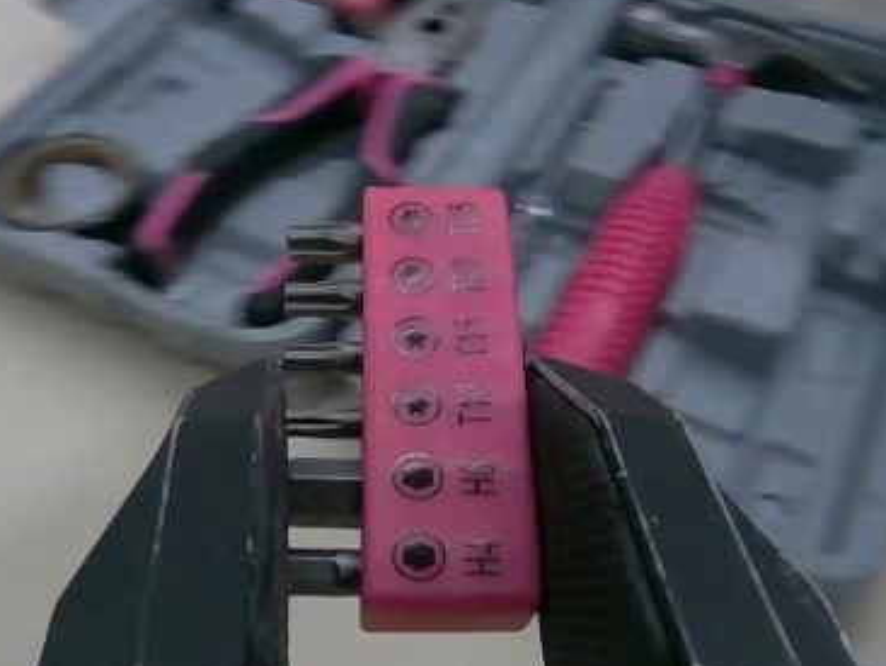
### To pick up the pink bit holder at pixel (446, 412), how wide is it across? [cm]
About 1.6 cm.

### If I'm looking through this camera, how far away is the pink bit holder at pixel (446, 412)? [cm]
Approximately 9.1 cm.

